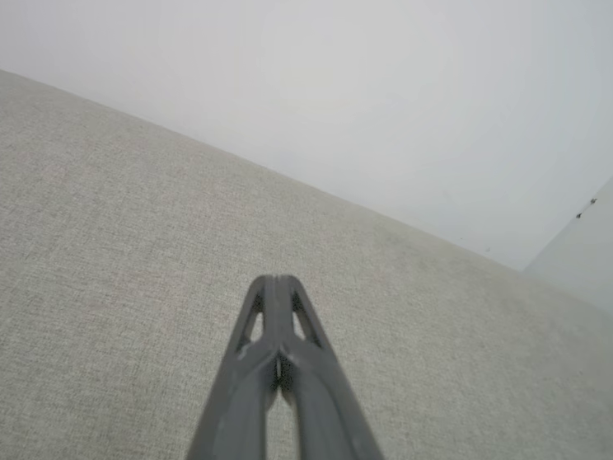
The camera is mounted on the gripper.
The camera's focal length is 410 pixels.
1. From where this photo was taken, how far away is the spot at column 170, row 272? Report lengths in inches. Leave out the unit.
10.5
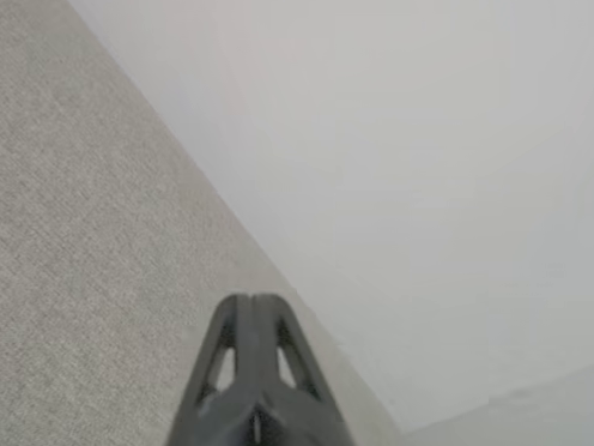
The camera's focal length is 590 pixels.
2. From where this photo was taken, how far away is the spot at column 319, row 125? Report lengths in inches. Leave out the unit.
25.4
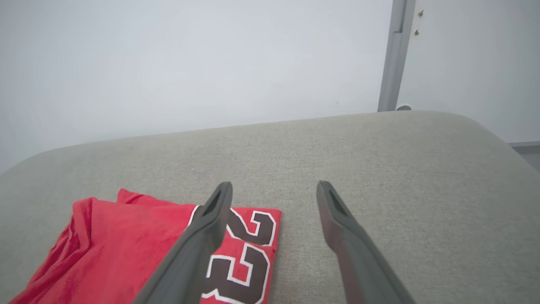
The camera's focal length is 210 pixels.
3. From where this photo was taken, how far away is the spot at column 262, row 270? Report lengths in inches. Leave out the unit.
6.5
